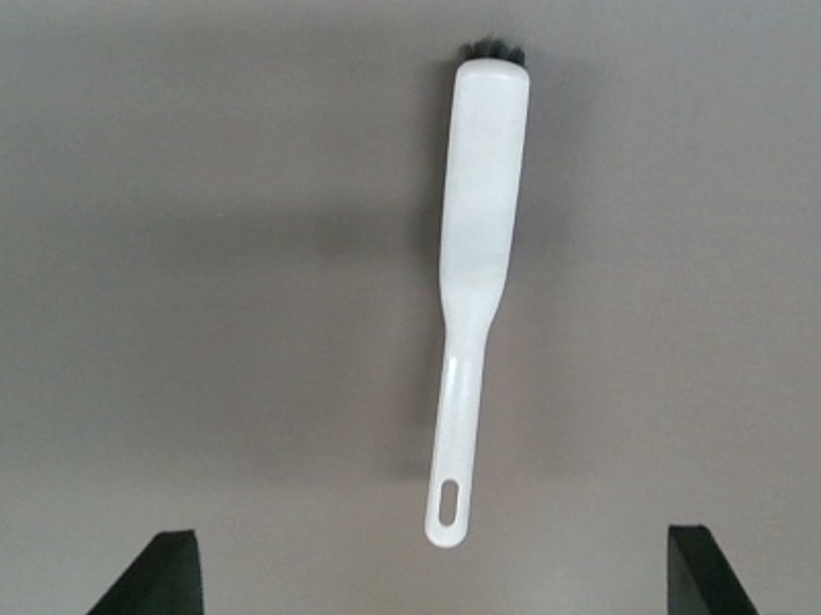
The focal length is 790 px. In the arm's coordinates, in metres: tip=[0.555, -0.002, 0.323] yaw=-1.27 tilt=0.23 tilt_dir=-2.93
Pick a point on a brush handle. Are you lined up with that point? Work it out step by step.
Brush handle: at (462, 370)
Going straight down, the gripper lands at: (471, 191)
Offset right in the picture ≈ -0.008 m
Offset up in the picture ≈ -0.107 m
Picture right, in the arm's axes = (cos(yaw), sin(yaw)) = (cos(-1.27), sin(-1.27)) = (0.296, -0.955)
Picture up, in the arm's axes = (-sin(yaw), cos(yaw)) = (0.955, 0.296)
Move = offset right · picture right + offset up · picture up = -0.008 · (0.296, -0.955) + (-0.107) · (0.955, 0.296) = (-0.105, -0.024) m
New position = tip + move = (0.555, -0.002) + (-0.105, -0.024) = (0.450, -0.026) m
Distance to move = √((-0.105)² + (-0.024)²) = 0.108 m
Lined up (within 0.02 m)? 0.108 ≥ 0.02, so no
